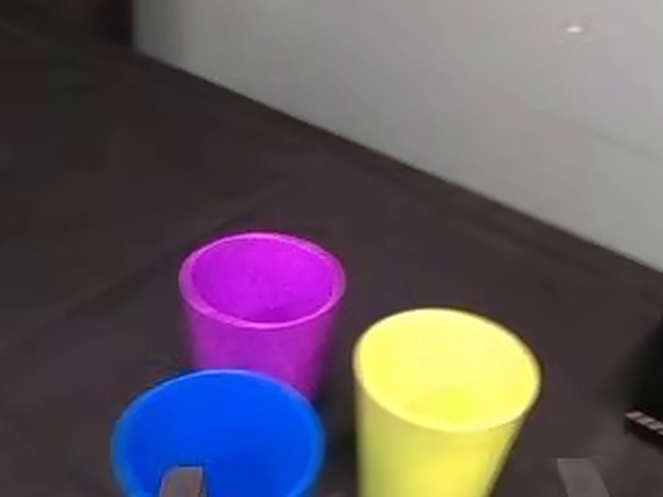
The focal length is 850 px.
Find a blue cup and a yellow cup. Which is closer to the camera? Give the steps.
Blue cup: at (246, 427), depth ≈ 30.0 cm
Yellow cup: at (448, 379), depth ≈ 33.9 cm
Comparison: 30.0 < 33.9
Closer: blue cup
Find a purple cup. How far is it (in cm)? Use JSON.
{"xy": [261, 291], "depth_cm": 38.0}
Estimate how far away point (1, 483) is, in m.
0.342
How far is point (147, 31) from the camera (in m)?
1.152
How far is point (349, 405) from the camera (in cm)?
39.9
